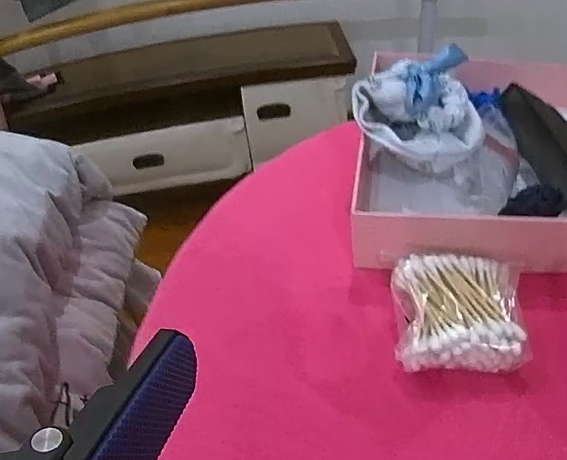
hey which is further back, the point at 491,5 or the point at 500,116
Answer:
the point at 491,5
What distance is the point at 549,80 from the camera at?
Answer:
17.1 in
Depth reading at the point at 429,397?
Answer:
10.4 in
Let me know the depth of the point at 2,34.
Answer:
52.4 in
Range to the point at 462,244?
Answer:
12.1 in
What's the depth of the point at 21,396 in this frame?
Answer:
16.4 in
